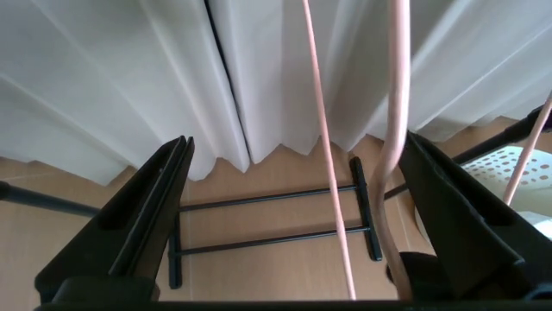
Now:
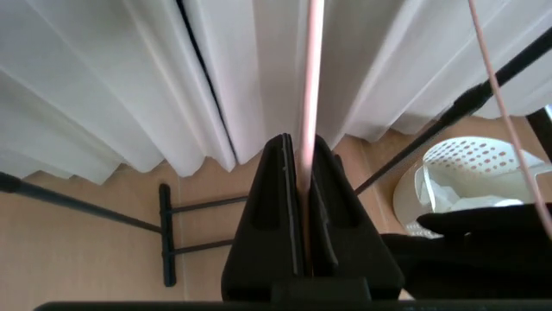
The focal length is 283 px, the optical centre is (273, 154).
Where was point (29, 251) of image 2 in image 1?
[35, 246]
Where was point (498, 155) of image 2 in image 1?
[539, 167]
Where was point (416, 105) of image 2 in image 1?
[450, 111]
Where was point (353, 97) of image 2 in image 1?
[383, 99]
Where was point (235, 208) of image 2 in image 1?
[247, 209]
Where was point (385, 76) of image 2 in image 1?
[419, 77]
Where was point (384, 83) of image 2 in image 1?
[417, 84]
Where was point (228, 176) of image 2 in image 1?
[242, 177]
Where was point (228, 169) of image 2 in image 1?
[243, 170]
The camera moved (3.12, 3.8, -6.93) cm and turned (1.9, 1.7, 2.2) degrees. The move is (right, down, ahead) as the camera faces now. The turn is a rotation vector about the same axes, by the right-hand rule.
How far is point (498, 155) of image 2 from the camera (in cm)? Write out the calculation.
In image 1: (539, 167)
Lens distortion: small
Corrected for the turn = (539, 167) rotated by (-1.9, -1.7, -2.2) degrees = (524, 166)
Parallax in x = 524 - 498 = 26 px
Pixels from centre = 524 - 273 = 251 px
Depth = (focal length · move right - pixels from centre · move ahead) / parallax = (283 · 3.12 - 251 · (-6.93)) / 26 = (882.96 - (-1739.43)) / 26 = 2622.39 / 26 = 100.9 cm
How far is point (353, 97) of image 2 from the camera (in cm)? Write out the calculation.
In image 1: (383, 99)
Lens distortion: small
Corrected for the turn = (383, 99) rotated by (-1.9, -1.7, -2.2) degrees = (371, 105)
Parallax in x = 371 - 353 = 18 px
Pixels from centre = 371 - 273 = 98 px
Depth = (focal length · move right - pixels from centre · move ahead) / parallax = (283 · 3.12 - 98 · (-6.93)) / 18 = (882.96 - (-679.14)) / 18 = 1562.1 / 18 = 86.8 cm
